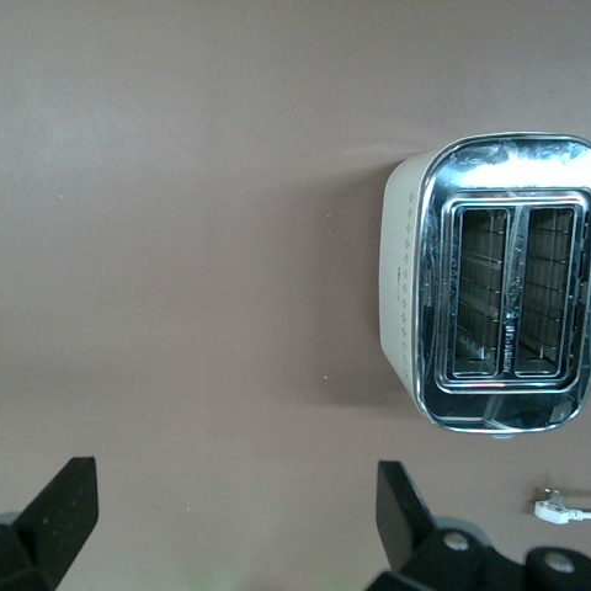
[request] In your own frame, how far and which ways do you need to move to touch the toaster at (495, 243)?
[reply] Right 19.8 centimeters, then up 7.8 centimeters, then forward 23.8 centimeters
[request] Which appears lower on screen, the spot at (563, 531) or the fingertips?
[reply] The spot at (563, 531)
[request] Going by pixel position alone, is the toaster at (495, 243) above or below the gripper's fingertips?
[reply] Above
